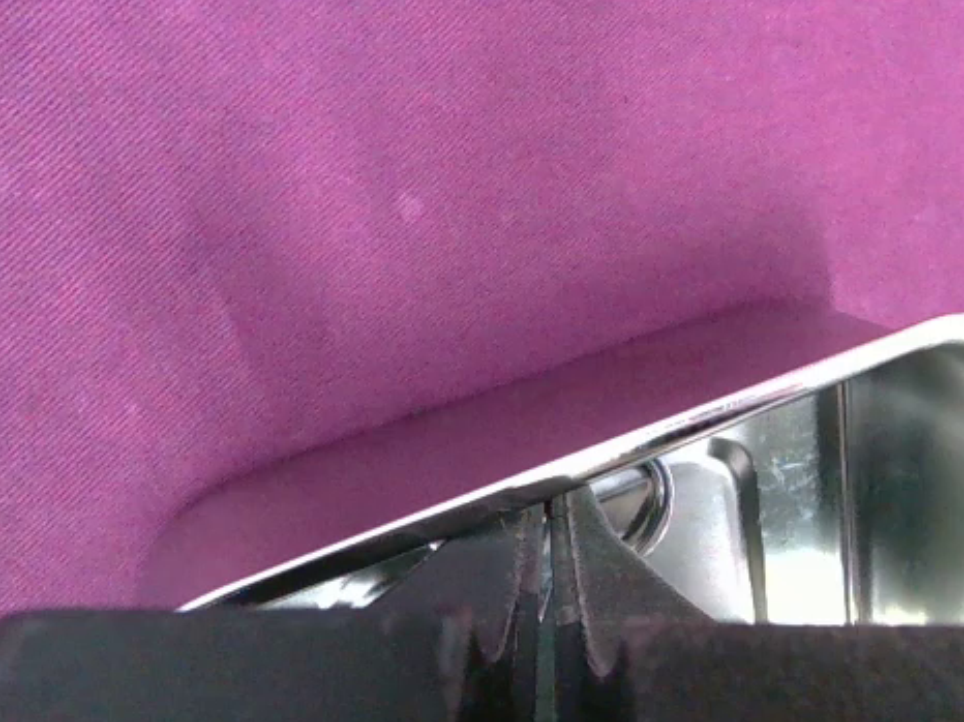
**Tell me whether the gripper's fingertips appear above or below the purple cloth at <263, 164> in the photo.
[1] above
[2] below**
[2]

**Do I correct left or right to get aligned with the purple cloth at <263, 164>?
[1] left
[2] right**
[1]

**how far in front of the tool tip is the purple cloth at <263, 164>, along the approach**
1.6 cm

